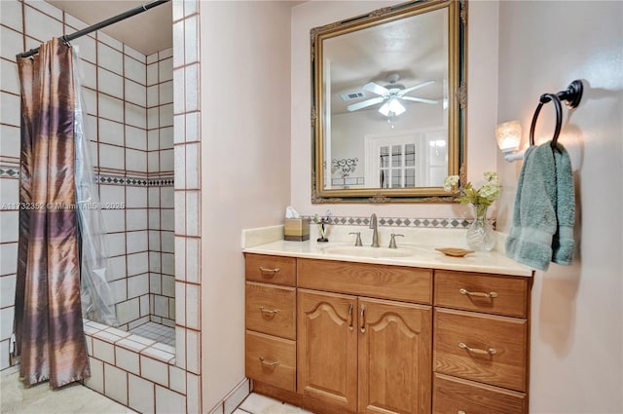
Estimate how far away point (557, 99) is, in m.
0.72
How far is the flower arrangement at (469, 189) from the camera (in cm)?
134.6
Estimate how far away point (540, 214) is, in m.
0.73
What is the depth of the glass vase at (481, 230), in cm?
135.6
